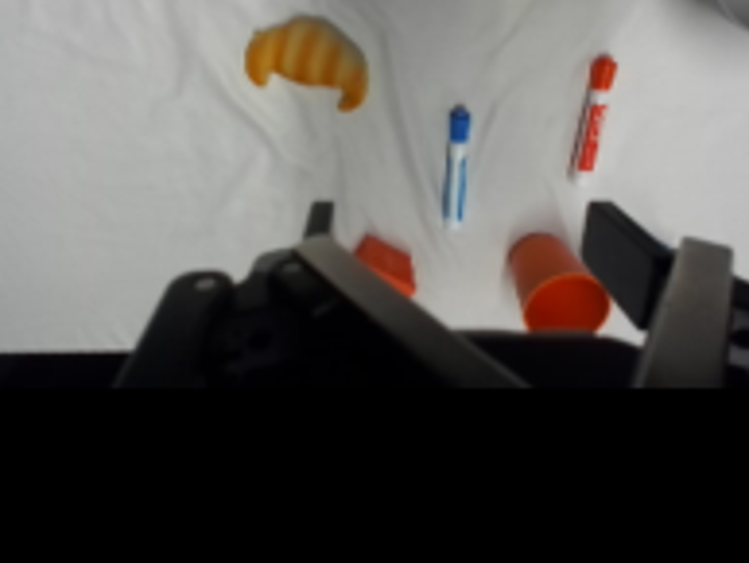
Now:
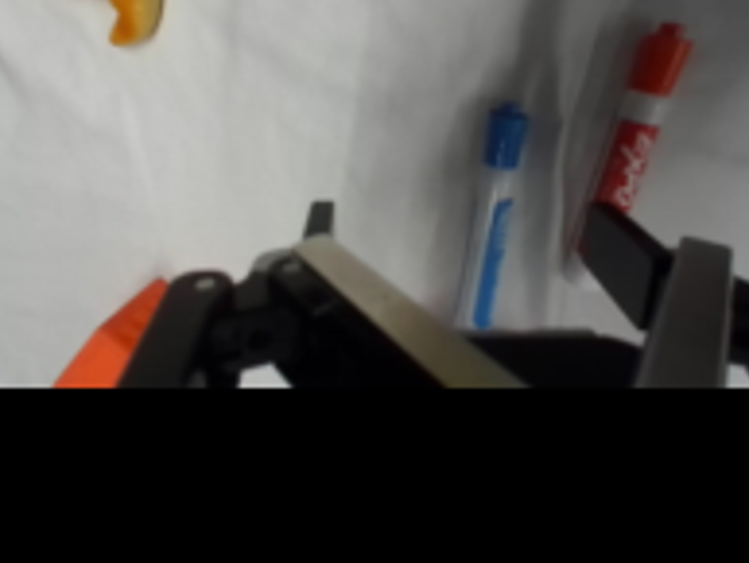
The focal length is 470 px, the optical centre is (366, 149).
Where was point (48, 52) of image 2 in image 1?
[292, 119]
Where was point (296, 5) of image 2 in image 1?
[440, 73]
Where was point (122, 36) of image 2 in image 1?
[346, 105]
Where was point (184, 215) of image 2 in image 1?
[379, 192]
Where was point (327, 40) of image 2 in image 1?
[458, 88]
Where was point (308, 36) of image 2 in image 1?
[447, 88]
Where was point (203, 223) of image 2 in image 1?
[391, 194]
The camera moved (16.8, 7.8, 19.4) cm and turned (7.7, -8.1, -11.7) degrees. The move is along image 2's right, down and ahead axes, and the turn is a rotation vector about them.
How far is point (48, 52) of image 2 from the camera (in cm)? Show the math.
In image 1: (292, 119)
Lens distortion: small
Without the rotation = (292, 119) rotated by (-7.7, 8.1, 11.7) degrees = (360, 174)
Parallax in x = 360 − 48 = 312 px
Pixels from centre = 360 − 366 = -6 px
Depth = (focal length × move right − pixels from centre × move ahead) ÷ parallax = (470 × 16.8 − (-6) × 19.4) ÷ 312 = (7896 − (-116.4)) ÷ 312 = 8012.4 ÷ 312 = 25.7 cm
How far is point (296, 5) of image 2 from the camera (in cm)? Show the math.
In image 1: (440, 73)
Lens distortion: small
Without the rotation = (440, 73) rotated by (-7.7, 8.1, 11.7) degrees = (517, 159)
Parallax in x = 517 − 296 = 221 px
Pixels from centre = 517 − 366 = 151 px
Depth = (focal length × move right − pixels from centre × move ahead) ÷ parallax = (470 × 16.8 − 151 × 19.4) ÷ 221 = (7896 − 2929.4) ÷ 221 = 4966.6 ÷ 221 = 22.5 cm
